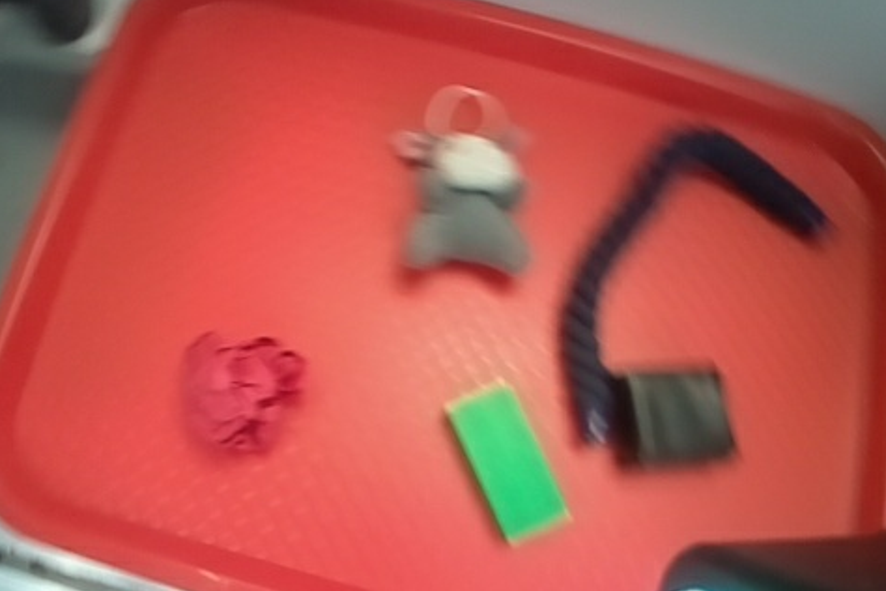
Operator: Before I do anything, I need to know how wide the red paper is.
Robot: ~5.0 cm
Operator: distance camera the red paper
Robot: ~25.8 cm
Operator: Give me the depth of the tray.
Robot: ~28.9 cm
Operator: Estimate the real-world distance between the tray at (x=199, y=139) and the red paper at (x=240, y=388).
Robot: ~12.7 cm
